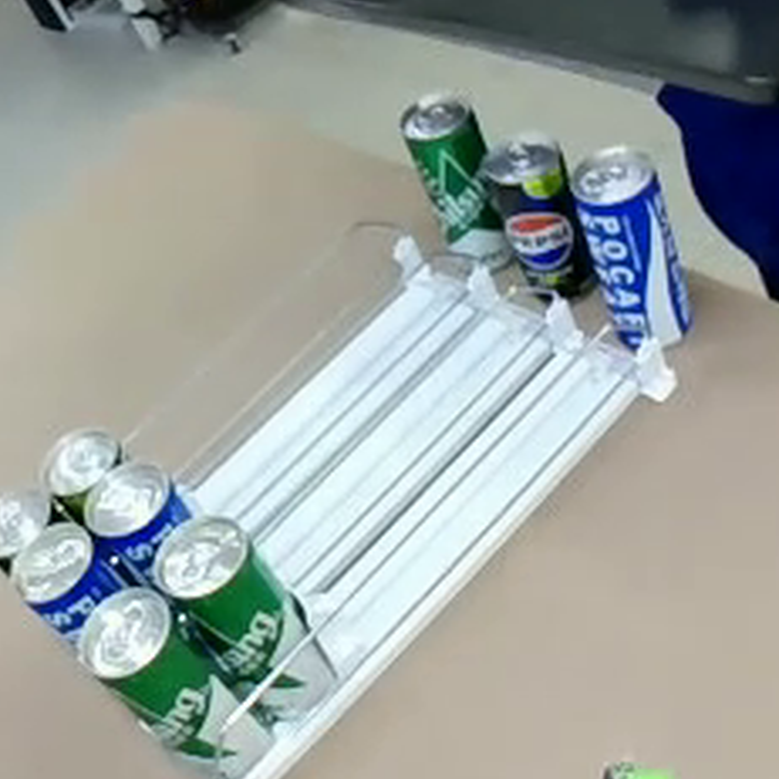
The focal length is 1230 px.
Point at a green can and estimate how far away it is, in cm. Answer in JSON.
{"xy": [210, 571], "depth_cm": 60.7}
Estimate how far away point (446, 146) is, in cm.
80.7
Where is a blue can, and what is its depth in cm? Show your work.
Location: (62, 578)
Endpoints: (36, 609), (95, 549)
Span in pixels = √((95 - 36)² + (609 - 549)²) = 84 px
Actual span ≈ 4.6 cm
Depth = focal length × actual span / span in pixels = 1230 × 4.6 / 84 = 67.4 cm
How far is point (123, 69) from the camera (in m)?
3.375
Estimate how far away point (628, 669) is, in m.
0.637
